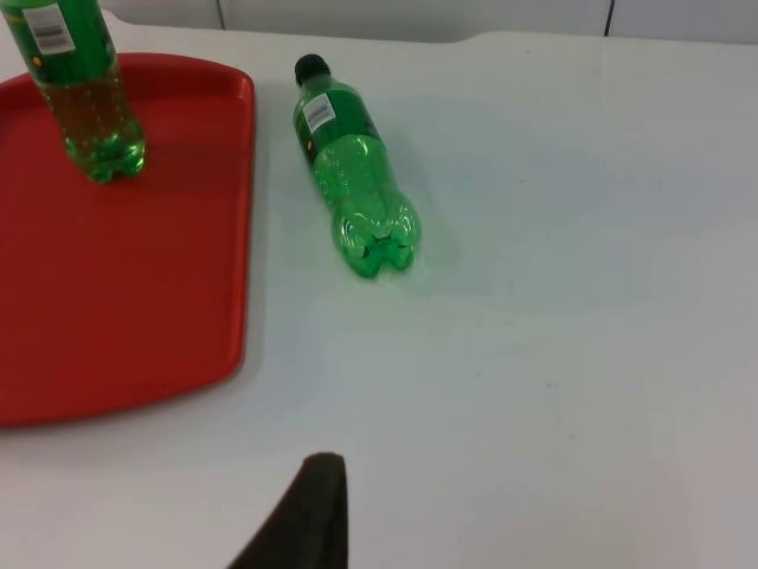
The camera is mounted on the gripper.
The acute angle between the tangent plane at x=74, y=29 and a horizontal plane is 88 degrees.
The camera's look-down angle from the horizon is 48 degrees.
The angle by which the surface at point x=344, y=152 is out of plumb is 72 degrees.
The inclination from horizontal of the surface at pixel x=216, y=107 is 2 degrees.
